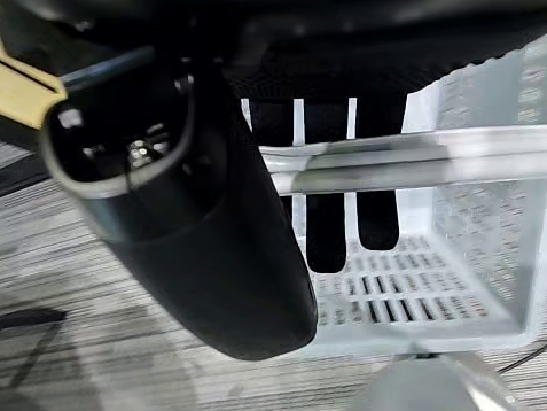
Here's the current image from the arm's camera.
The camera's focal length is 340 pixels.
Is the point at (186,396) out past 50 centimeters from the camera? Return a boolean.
True
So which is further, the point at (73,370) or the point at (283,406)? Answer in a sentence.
That's the point at (73,370).
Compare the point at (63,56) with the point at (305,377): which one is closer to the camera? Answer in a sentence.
The point at (63,56) is closer.
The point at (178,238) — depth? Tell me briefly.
Roughly 5.2 centimeters.
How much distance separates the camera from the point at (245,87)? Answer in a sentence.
It's 7.1 centimeters away.
